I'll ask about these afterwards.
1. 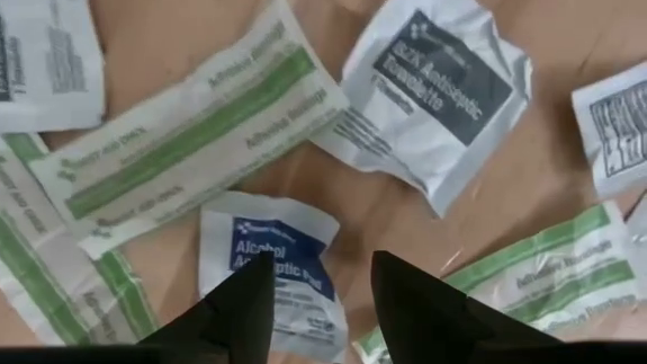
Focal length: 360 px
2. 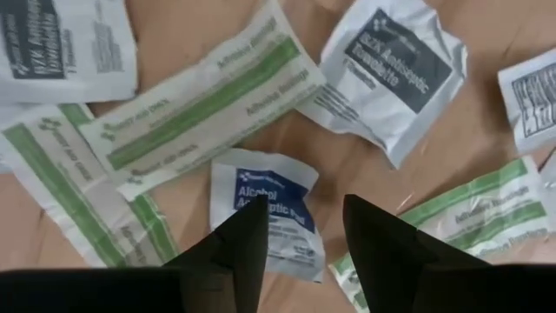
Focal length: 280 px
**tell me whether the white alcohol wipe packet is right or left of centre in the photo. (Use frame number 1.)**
right

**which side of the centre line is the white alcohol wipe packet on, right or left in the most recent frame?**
right

